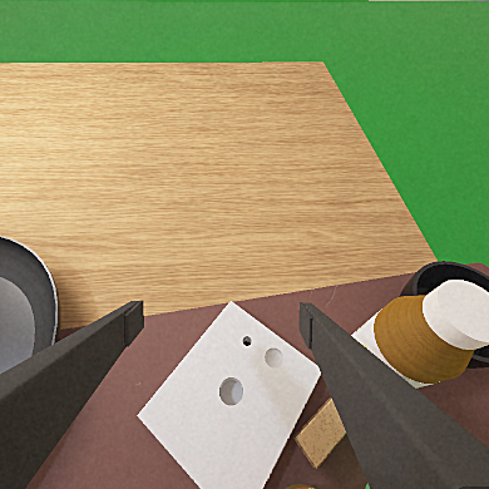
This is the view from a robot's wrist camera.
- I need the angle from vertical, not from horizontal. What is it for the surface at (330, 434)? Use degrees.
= 90
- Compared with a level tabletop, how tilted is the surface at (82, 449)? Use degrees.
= 0
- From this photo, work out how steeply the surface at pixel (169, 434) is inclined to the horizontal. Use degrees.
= 0
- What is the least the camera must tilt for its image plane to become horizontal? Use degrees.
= 34
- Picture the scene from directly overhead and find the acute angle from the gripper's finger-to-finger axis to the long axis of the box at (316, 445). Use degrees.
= 38
